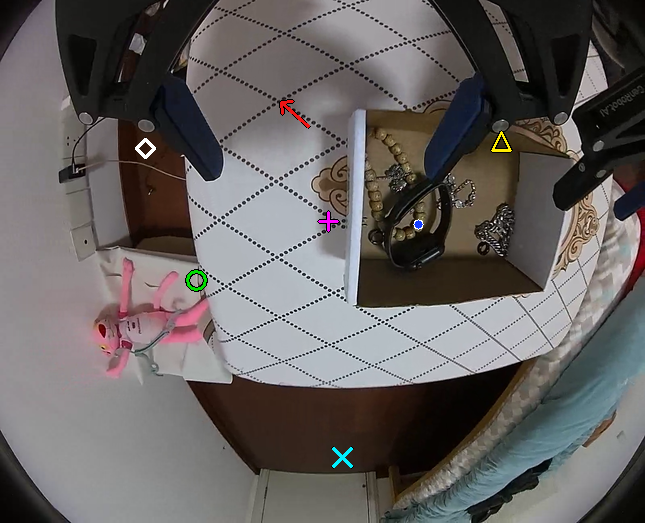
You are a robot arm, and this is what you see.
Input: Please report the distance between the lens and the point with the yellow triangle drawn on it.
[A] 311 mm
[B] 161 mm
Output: B
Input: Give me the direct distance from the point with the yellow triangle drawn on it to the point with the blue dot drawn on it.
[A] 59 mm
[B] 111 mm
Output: B
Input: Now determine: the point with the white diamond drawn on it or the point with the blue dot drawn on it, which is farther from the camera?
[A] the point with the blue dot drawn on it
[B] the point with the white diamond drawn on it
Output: B
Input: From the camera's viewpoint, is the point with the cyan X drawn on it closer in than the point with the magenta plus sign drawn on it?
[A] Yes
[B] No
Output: B
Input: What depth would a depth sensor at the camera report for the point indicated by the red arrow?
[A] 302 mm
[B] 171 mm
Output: B
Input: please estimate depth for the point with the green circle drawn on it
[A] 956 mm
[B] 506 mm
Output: B
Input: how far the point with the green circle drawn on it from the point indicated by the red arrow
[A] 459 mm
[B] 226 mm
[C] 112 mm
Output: A
